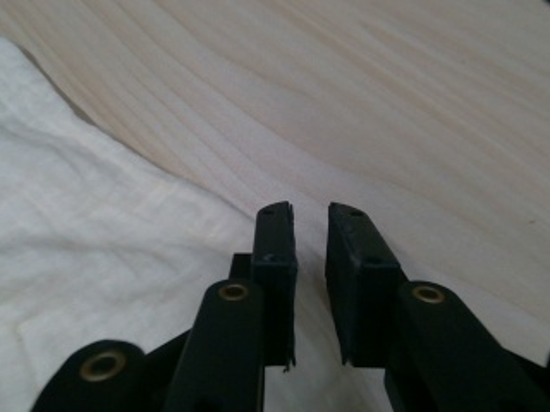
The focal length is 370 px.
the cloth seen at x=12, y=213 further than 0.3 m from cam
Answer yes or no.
No.
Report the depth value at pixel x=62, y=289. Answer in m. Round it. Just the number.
0.12
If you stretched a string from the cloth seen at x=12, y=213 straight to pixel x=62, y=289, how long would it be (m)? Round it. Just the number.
0.03
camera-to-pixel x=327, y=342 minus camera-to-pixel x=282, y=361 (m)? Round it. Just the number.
0.03
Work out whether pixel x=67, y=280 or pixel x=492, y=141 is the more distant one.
pixel x=492, y=141
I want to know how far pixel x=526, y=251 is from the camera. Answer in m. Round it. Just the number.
0.12
